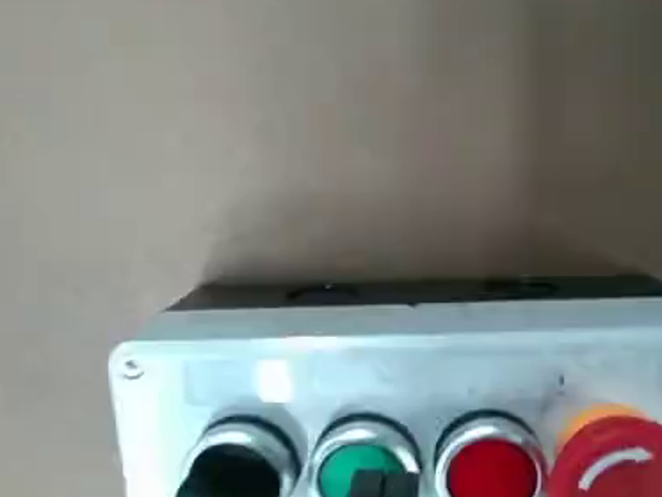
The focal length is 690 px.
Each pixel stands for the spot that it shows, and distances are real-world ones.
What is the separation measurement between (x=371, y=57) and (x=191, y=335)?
10.8cm

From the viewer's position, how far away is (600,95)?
22.4 cm

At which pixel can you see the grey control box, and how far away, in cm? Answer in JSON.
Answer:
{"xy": [422, 383], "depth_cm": 18.1}

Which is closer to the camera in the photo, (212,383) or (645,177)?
(212,383)

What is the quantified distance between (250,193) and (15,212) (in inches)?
3.31

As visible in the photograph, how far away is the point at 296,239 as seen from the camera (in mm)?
247

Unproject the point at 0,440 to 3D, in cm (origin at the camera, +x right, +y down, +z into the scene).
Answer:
(-12.5, 7.4, 27.8)

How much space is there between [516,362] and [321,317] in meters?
0.058

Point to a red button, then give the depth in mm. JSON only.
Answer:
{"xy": [492, 474], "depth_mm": 171}

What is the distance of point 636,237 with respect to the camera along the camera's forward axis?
23.0 cm

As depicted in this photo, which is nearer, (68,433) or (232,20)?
(232,20)

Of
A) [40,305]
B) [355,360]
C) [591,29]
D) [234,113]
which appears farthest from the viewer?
[40,305]

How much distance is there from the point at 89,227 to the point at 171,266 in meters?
0.031

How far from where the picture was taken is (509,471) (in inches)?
6.70

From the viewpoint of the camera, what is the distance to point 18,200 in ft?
0.850

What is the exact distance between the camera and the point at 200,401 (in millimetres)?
191

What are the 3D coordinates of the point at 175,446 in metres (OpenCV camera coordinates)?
(-0.042, 0.054, 0.194)

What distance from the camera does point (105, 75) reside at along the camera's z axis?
24.7 cm

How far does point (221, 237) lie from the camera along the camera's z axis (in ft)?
0.824

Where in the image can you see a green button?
(356, 462)
